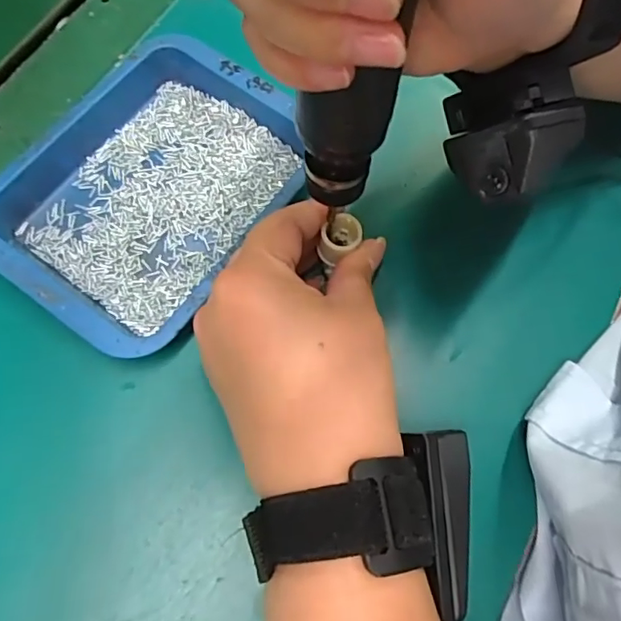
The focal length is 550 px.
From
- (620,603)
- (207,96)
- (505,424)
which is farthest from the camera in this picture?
(207,96)

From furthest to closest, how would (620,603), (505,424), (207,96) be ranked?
(207,96)
(505,424)
(620,603)

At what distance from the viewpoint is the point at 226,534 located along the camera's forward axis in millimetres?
735

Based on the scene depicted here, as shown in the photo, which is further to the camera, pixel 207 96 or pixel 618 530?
pixel 207 96

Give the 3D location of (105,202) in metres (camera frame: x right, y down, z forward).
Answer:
(-0.106, -0.056, 0.285)

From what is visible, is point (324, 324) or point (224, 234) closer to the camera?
point (324, 324)

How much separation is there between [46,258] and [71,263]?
0.01 meters

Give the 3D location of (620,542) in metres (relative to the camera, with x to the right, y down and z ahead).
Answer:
(0.093, 0.070, 0.170)

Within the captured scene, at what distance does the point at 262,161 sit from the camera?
0.29 meters

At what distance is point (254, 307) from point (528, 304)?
161 mm

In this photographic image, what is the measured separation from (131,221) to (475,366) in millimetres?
190

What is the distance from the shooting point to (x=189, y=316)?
0.25m

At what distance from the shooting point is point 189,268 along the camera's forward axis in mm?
277

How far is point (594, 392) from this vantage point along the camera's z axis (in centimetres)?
24.7

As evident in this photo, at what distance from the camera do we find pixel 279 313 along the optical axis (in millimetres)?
200

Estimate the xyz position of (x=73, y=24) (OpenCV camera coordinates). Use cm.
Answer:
(-14.2, -17.1, 32.3)

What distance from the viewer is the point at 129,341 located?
0.25 metres

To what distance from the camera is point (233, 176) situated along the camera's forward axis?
0.943ft

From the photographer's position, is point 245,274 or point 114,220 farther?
point 114,220

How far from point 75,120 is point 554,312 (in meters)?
0.27

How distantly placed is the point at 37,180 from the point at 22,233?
0.092ft

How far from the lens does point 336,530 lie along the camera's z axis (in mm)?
179

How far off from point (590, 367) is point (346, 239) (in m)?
0.13
